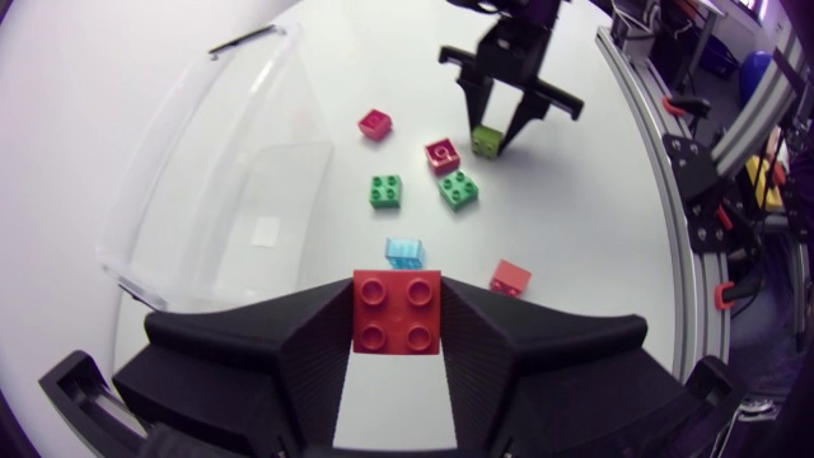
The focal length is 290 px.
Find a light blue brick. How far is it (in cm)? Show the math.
Position in the image: (402, 249)
Edges: (386, 253), (424, 253)
Apparent size = 424 - 386 = 38 px
Real size ≈ 3.5 cm
Distance from the camera = focal length × real size / apparent size = 290 × 3.5 / 38 = 26.7 cm
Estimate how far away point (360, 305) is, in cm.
9.7
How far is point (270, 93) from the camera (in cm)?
20.6
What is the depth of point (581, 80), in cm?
35.0
